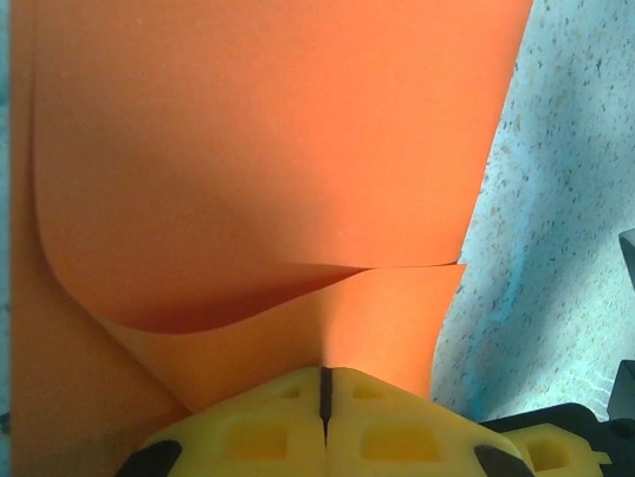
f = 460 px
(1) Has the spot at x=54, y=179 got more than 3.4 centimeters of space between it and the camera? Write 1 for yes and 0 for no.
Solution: 1
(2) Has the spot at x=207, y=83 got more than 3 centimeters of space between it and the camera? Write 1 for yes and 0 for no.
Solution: 1
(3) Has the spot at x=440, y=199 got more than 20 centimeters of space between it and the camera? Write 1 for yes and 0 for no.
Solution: 0
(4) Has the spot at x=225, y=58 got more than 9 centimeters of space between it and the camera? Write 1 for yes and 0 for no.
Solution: 0
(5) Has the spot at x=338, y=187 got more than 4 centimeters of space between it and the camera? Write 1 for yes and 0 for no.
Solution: 1
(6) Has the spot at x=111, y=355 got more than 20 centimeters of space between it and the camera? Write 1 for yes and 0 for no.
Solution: 0
